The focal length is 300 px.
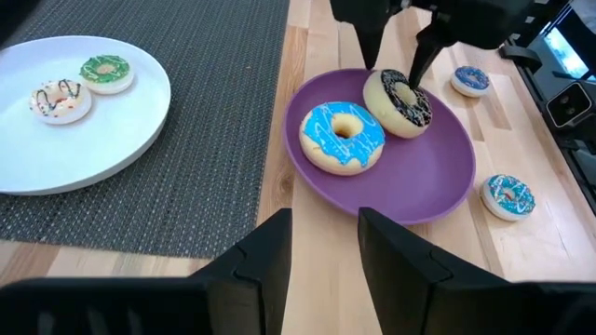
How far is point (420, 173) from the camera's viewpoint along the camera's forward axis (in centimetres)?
30.6

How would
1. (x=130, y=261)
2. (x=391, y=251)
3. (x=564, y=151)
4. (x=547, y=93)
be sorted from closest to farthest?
(x=391, y=251), (x=130, y=261), (x=564, y=151), (x=547, y=93)

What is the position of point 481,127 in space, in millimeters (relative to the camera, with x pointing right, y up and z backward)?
(222, 53, -365)

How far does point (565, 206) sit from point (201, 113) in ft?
1.30

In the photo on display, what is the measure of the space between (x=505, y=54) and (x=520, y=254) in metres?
0.33

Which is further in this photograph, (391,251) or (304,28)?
(304,28)

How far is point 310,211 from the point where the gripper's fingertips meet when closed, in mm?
164

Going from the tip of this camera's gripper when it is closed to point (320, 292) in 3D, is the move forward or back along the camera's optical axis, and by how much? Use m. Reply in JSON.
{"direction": "forward", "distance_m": 0.126}

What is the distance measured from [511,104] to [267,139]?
0.33 meters

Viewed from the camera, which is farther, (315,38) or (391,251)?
(315,38)

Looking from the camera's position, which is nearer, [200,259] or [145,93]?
[200,259]

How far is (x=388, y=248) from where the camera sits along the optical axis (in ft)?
0.25

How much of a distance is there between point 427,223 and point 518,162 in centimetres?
15.4

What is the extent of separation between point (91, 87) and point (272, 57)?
0.20 m

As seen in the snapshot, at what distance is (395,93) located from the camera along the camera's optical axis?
30.5 centimetres

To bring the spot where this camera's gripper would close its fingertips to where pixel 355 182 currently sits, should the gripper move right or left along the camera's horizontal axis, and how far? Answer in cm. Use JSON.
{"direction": "right", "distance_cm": 4.3}

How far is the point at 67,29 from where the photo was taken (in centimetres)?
36.2

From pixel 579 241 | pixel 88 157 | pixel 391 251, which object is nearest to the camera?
pixel 391 251

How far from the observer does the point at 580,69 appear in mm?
2081

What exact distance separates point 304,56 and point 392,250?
0.36 meters

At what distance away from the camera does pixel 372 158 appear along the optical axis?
0.916ft

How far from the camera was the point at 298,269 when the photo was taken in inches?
9.59

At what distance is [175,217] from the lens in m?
0.25

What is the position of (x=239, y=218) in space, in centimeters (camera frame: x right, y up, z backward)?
(-5.2, -4.1, -26.0)

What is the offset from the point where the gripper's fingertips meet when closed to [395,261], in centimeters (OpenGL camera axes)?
(1.3, -0.3, 3.8)

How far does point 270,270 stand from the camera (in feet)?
0.22

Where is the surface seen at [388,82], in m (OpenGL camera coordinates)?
(0.091, 0.091, -0.309)
